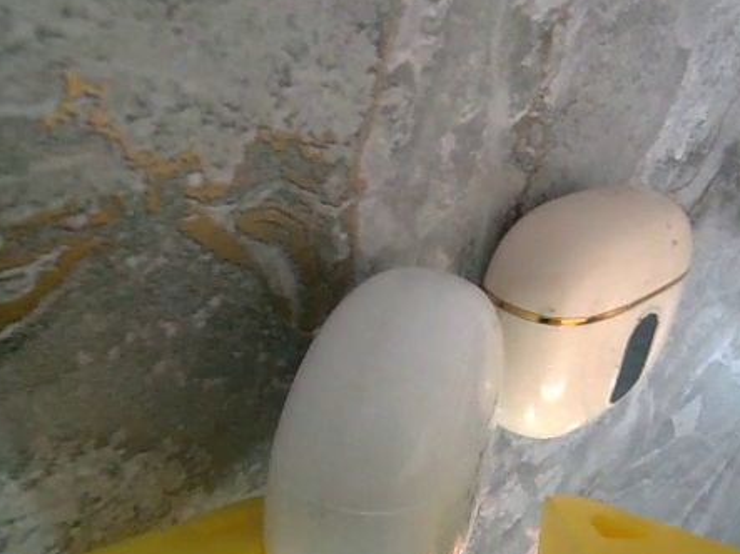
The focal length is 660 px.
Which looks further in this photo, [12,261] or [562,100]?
[562,100]

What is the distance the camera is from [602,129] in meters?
0.14

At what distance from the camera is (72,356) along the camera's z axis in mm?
75

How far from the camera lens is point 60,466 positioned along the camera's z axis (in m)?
0.08

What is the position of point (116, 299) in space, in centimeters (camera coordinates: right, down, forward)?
(-2.9, 0.3, 7.6)

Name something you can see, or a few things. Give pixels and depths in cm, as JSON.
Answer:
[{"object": "white oval earbud", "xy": [376, 453], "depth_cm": 6.4}]

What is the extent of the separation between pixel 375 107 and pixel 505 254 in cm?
3.6

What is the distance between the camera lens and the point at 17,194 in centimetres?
6.5

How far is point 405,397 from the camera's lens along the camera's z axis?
66 mm

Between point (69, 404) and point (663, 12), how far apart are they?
0.13 m

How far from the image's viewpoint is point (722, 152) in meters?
0.19

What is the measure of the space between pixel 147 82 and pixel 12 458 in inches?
1.74

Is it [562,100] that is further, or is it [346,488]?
[562,100]

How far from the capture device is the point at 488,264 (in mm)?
125

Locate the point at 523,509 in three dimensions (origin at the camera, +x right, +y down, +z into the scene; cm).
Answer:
(4.3, 6.5, 18.0)

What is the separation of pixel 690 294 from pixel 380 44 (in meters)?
0.17

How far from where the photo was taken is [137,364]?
3.18 inches
